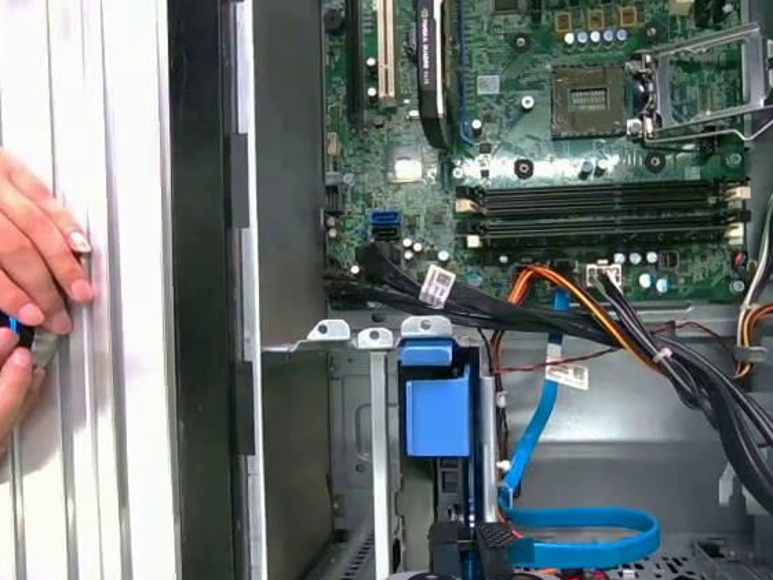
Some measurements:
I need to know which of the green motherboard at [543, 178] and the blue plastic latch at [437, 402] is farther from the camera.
The green motherboard.
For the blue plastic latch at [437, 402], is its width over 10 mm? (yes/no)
Yes.
